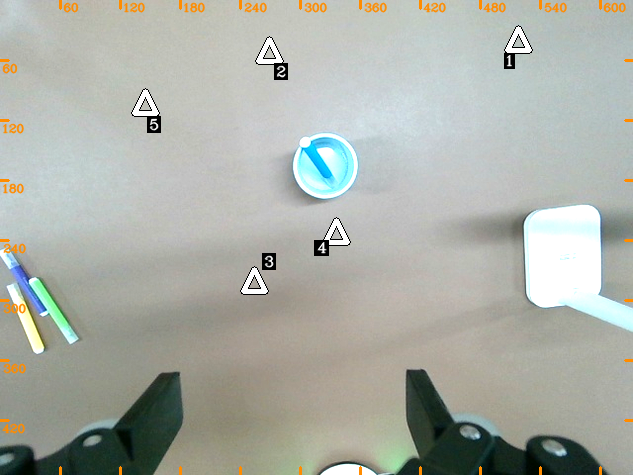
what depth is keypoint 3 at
Roughly 66.4 cm
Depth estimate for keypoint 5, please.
Roughly 62.0 cm
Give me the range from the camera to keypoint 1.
Roughly 59.1 cm
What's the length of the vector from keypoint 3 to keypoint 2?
Roughly 37.6 cm
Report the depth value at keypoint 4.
Roughly 64.7 cm
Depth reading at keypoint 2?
Roughly 60.2 cm
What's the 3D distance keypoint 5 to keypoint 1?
Roughly 60.1 cm
